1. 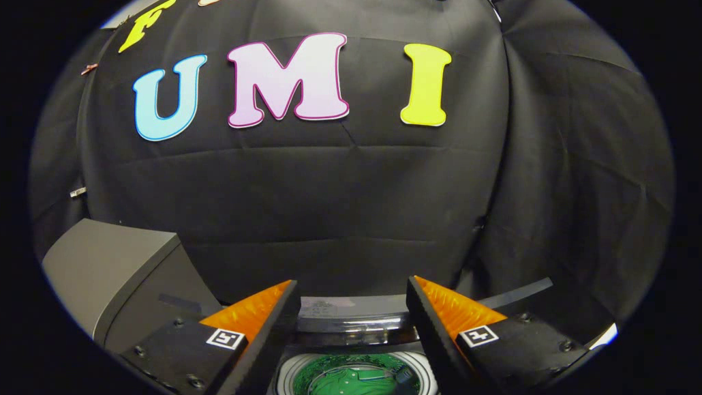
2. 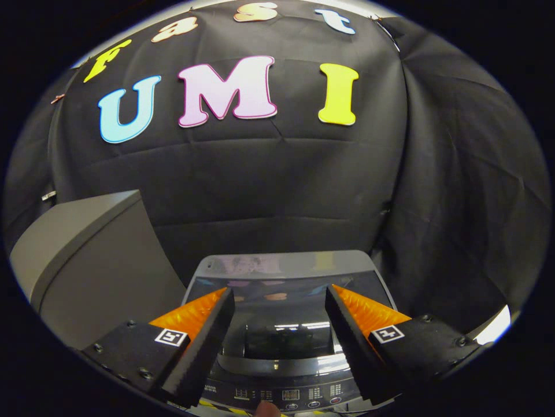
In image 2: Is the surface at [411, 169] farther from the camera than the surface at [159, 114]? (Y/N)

Y.

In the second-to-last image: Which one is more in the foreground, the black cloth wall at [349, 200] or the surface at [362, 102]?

The surface at [362, 102].

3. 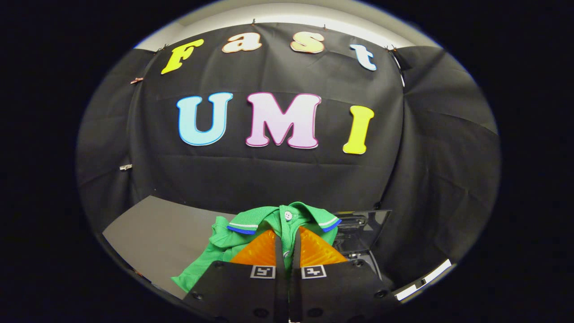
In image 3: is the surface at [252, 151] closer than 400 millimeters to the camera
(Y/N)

N.

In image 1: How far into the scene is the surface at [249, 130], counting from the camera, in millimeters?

588 millimeters.

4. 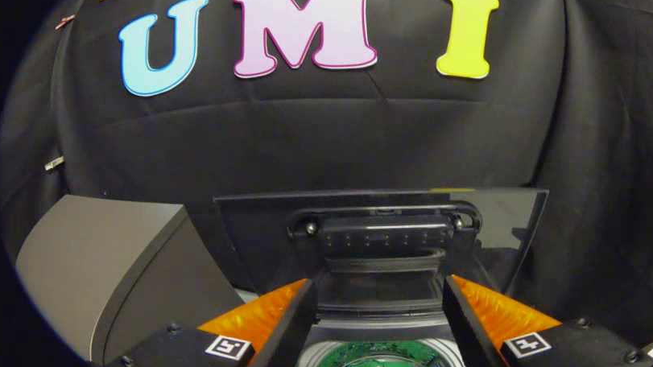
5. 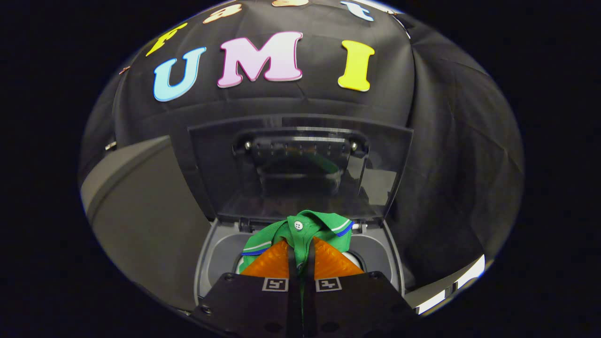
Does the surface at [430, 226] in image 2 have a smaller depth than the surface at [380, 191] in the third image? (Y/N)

Y.

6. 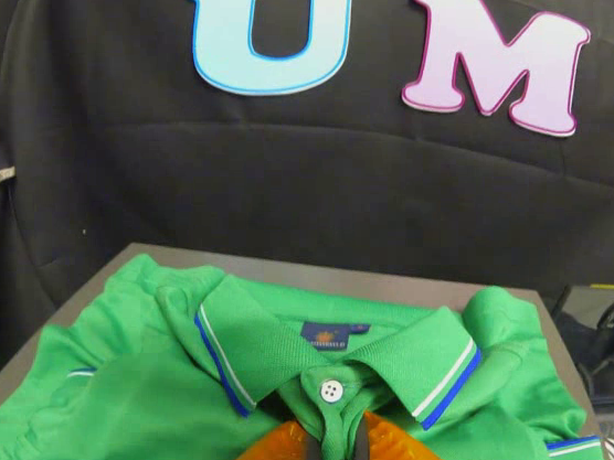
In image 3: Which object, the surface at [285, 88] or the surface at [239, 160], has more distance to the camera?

The surface at [239, 160].

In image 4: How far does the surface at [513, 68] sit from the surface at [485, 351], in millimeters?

767 millimeters.

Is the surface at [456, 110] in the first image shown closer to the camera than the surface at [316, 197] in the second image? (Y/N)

Y.

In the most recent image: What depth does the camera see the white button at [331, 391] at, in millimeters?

131 millimeters.

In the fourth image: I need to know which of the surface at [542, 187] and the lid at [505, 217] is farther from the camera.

The surface at [542, 187].

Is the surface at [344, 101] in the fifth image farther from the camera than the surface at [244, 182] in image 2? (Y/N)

N.

